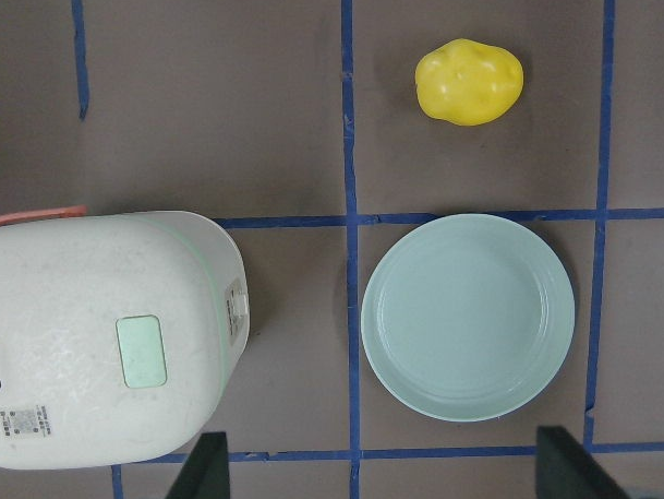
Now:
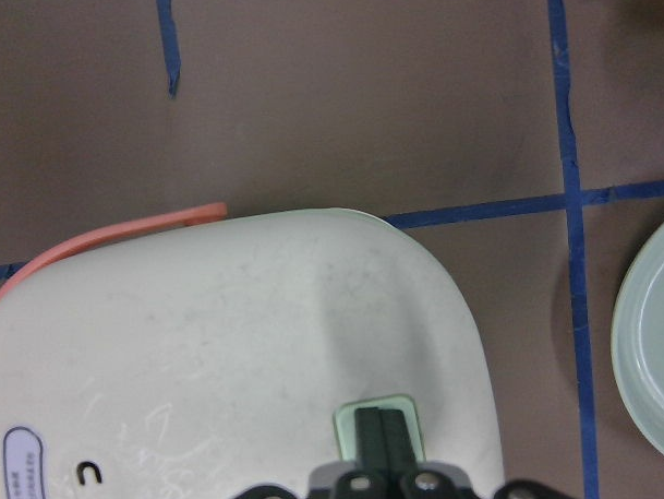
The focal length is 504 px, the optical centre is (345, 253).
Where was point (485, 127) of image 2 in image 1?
[296, 165]
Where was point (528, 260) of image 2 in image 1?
[320, 257]
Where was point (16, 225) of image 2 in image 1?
out of view
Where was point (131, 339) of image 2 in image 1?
[13, 275]
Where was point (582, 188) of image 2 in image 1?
[358, 213]
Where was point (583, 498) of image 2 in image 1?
[349, 423]
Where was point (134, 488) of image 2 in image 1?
[9, 353]
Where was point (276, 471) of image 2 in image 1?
[84, 348]
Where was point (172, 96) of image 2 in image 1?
[82, 120]
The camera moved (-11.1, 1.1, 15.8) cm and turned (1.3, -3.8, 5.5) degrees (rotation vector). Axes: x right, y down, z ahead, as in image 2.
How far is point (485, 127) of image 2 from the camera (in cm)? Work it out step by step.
In image 1: (296, 165)
Lens distortion: small
Corrected for the turn = (296, 165) rotated by (-1.3, 3.8, -5.5) degrees = (322, 181)
Parallax in x = 322 − 485 = -163 px
Pixels from centre = 322 − 345 = -23 px
Depth = (focal length × move right − pixels from centre × move ahead) / parallax = (504 × (-11.1) − (-23) × 15.8) / (-163) = (-5594.4 − (-363.4)) / (-163) = -5231 / (-163) = 32.1 cm
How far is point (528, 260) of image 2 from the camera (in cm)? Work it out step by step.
In image 1: (320, 257)
Lens distortion: small
Corrected for the turn = (320, 257) rotated by (-1.3, 3.8, -5.5) degrees = (354, 269)
Parallax in x = 354 − 528 = -174 px
Pixels from centre = 354 − 345 = 9 px
Depth = (focal length × move right − pixels from centre × move ahead) / parallax = (504 × (-11.1) − 9 × 15.8) / (-174) = (-5594.4 − 142.2) / (-174) = -5736.6 / (-174) = 33.0 cm
